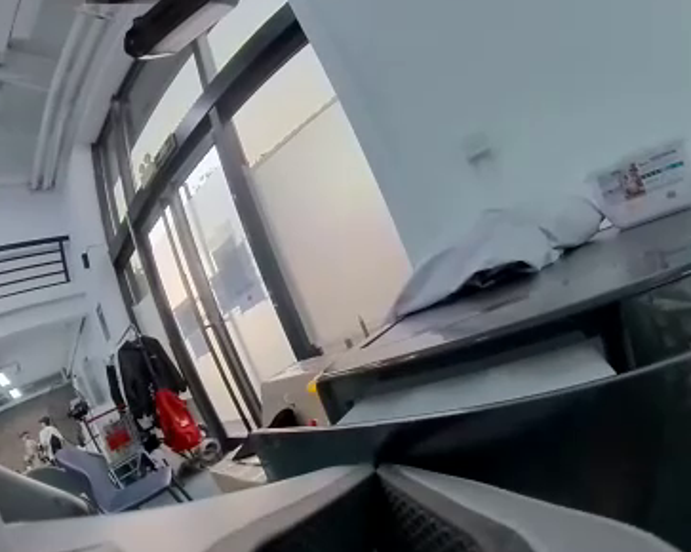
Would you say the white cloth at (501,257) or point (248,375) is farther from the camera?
That would be point (248,375).

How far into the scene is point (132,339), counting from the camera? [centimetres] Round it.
Looks like 238 cm.

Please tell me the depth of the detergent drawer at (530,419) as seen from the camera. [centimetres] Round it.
Somewhere near 8 cm.

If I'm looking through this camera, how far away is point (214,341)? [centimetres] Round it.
It's roughly 225 cm from the lens.

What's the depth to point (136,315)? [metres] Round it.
It's about 3.13 m away.

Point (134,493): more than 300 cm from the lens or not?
Nope

